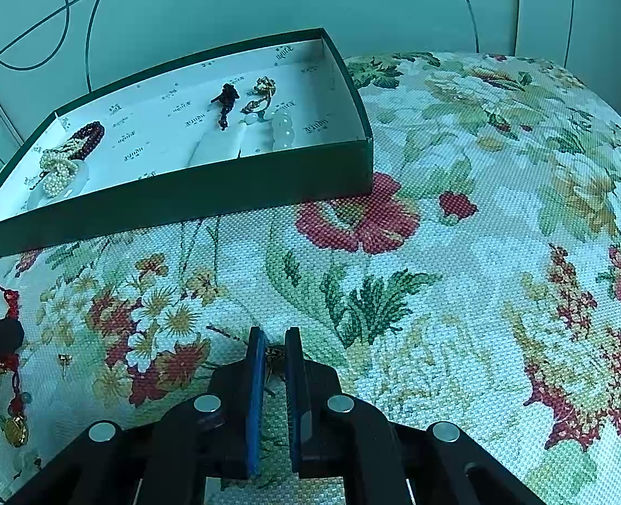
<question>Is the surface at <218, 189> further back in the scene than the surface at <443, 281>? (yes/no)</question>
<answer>Yes</answer>
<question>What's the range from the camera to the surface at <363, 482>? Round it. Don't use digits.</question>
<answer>Five centimetres</answer>
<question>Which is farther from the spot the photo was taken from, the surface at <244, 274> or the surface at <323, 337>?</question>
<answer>The surface at <244, 274></answer>
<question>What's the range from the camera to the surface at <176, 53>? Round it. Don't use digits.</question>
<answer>Thirty-two centimetres</answer>
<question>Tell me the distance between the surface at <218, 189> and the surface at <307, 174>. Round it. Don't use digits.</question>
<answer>Five centimetres</answer>
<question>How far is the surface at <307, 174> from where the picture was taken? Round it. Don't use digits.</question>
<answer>Sixteen centimetres</answer>
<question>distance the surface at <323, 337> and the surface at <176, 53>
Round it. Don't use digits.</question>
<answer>Thirty-six centimetres</answer>
